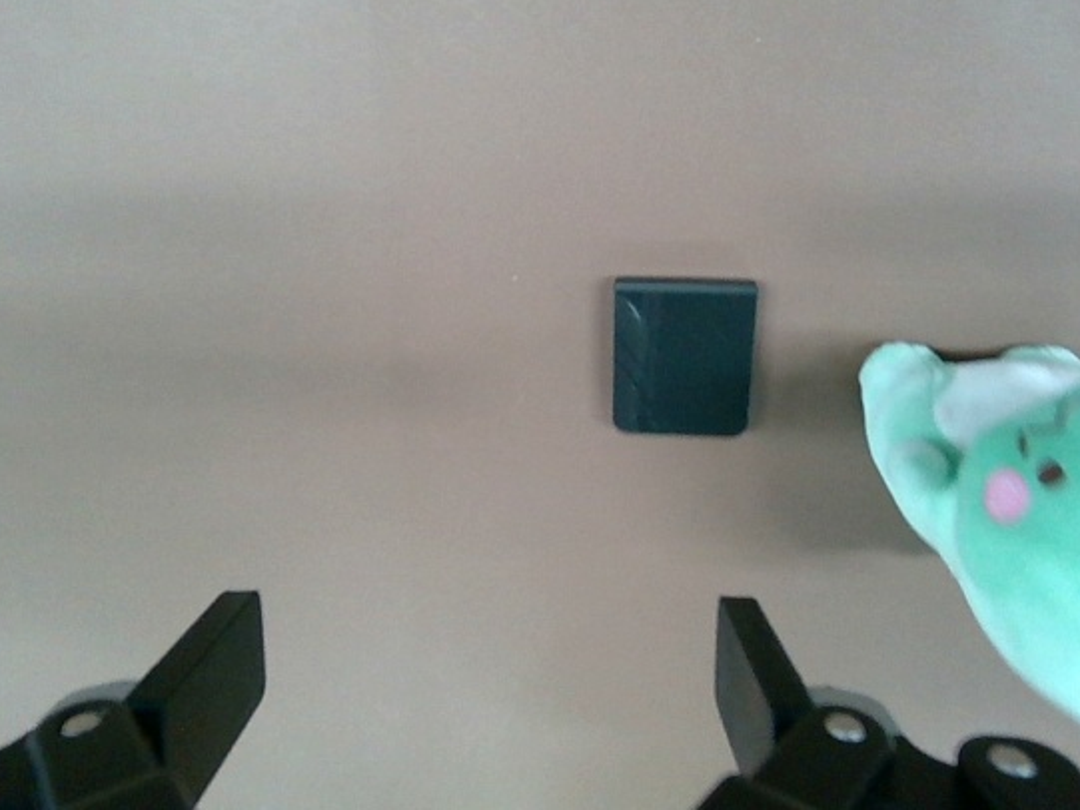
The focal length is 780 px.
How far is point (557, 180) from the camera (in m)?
0.395
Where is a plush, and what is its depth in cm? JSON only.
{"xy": [1053, 541], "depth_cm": 24.3}
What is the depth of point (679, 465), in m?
0.437
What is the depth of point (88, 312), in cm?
45.5
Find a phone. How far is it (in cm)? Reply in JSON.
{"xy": [681, 352], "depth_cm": 40.4}
